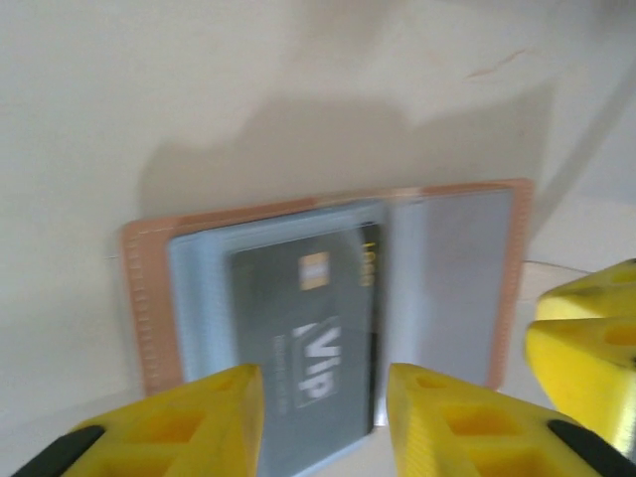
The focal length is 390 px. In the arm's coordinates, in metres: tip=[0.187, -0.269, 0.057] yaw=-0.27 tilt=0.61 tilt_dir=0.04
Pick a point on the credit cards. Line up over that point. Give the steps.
Credit cards: pixel (298, 334)
Where the gripper would land: (271, 333)
Gap right in the image ≈ 0.009 m
Gap up in the image ≈ -0.003 m
Image right, in the arm's axes = (cos(yaw), sin(yaw)) = (cos(-0.27), sin(-0.27)) = (0.964, -0.267)
Image up, in the arm's axes = (-sin(yaw), cos(yaw)) = (0.267, 0.964)
Move = gap right × image right + gap up × image up = 0.009 × (0.964, -0.267) + (-0.003) × (0.267, 0.964) = (0.008, -0.005) m
New position = tip + move = (0.187, -0.269) + (0.008, -0.005) = (0.195, -0.274) m
Distance to move = √(0.008² + (-0.005)²) = 0.009 m
Lined up before the move (within 0.02 m)? 0.009 < 0.02, so yes
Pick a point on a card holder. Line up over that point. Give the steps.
Card holder: pixel (148, 288)
Where the gripper would land: (271, 333)
Gap right in the image ≈ -0.030 m
Gap up in the image ≈ 0.019 m
Image right, in the arm's axes = (cos(yaw), sin(yaw)) = (cos(-0.27), sin(-0.27)) = (0.964, -0.267)
Image up, in the arm's axes = (-sin(yaw), cos(yaw)) = (0.267, 0.964)
Move = gap right × image right + gap up × image up = -0.030 × (0.964, -0.267) + 0.019 × (0.267, 0.964) = (-0.024, 0.026) m
New position = tip + move = (0.187, -0.269) + (-0.024, 0.026) = (0.163, -0.243) m
Distance to move = √((-0.024)² + 0.026²) = 0.035 m
Lined up before the move (within 0.02 m)? 0.035 ≥ 0.02, so no
